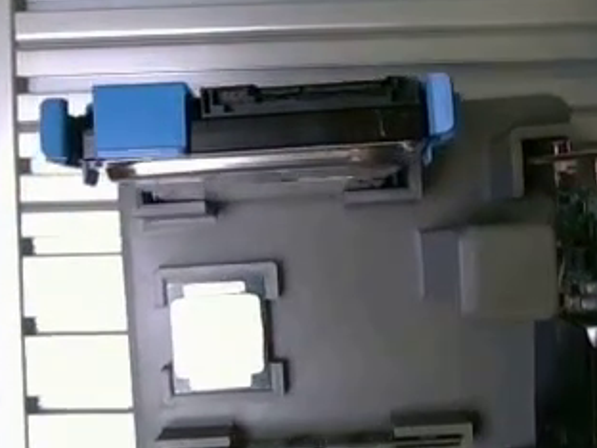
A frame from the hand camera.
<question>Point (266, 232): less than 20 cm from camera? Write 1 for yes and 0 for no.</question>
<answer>0</answer>
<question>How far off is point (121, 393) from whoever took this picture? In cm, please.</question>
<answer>36.3 cm.</answer>
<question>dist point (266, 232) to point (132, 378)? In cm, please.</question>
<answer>9.6 cm.</answer>
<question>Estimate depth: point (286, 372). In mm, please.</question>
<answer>355 mm.</answer>
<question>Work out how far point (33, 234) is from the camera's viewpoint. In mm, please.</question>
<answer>368 mm.</answer>
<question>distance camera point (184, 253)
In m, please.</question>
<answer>0.358 m.</answer>
